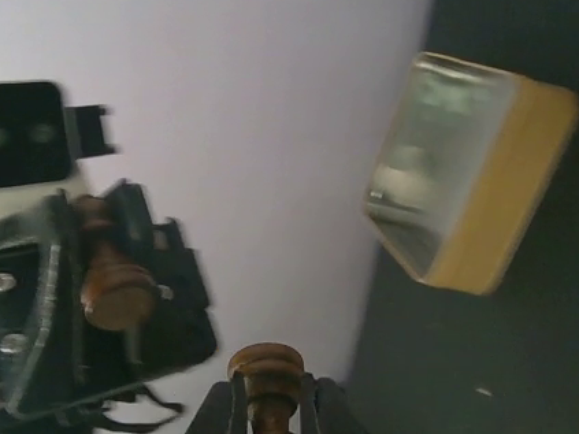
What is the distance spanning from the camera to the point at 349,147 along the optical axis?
0.743m

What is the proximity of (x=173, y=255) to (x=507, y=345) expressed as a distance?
12.16 inches

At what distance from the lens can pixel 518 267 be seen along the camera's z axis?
1.426 feet

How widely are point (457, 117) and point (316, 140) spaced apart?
0.697 ft

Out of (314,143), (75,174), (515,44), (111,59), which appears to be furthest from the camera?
(314,143)

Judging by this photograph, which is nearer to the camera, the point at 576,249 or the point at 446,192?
the point at 576,249

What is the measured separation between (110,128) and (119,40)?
10.9 cm

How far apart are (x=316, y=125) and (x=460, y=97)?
0.215m

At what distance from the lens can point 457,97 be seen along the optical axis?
0.570m

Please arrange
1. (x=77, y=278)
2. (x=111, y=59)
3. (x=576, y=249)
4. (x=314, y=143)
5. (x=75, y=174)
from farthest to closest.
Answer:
(x=314, y=143) > (x=111, y=59) > (x=576, y=249) > (x=75, y=174) > (x=77, y=278)

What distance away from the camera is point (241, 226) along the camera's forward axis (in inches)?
27.92

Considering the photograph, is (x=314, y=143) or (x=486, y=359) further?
(x=314, y=143)

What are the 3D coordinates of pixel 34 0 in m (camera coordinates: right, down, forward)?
(-0.307, -0.261, 0.627)

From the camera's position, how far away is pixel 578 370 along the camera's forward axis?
0.359 metres

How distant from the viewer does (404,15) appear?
75.5 centimetres

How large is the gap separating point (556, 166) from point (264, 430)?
39.7 centimetres

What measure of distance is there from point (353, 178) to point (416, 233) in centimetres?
19.1

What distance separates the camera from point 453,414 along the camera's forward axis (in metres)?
0.468

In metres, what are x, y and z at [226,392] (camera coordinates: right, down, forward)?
(-0.010, 0.027, 0.083)

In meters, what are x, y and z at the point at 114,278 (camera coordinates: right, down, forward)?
(-0.042, 0.015, 0.125)

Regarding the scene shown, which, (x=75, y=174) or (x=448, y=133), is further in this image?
(x=448, y=133)

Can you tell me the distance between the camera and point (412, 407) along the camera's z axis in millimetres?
528

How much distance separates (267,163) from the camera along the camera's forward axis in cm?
71.4
